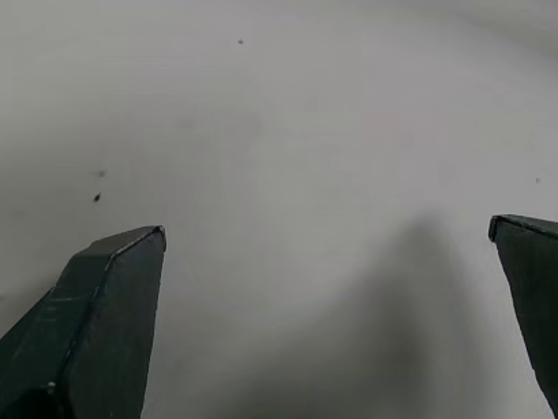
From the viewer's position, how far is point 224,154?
0.430ft

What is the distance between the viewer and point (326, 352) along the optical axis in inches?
4.34

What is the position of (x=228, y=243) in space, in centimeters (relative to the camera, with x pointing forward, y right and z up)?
(12.0, -1.1, -0.7)

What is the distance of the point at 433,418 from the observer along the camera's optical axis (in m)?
0.105

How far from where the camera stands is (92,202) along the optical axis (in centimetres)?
12.3

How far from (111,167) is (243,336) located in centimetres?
5.2

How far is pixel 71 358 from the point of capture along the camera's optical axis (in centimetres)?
6.2

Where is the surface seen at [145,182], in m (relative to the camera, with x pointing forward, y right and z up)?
(0.126, -0.031, 0.006)

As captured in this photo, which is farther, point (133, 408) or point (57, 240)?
point (57, 240)

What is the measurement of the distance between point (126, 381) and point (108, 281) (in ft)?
0.050

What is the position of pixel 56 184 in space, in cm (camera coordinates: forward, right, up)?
(12.5, -5.2, 0.6)

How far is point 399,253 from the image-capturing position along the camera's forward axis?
0.400 feet

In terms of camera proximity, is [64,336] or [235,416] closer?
[64,336]

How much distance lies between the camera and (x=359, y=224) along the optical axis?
12.5 centimetres

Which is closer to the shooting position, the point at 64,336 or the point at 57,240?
the point at 64,336

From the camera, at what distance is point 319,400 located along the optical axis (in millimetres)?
105

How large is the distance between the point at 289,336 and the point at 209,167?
4.4 centimetres

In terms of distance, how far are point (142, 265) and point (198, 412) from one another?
0.106ft

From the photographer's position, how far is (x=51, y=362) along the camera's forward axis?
61 millimetres
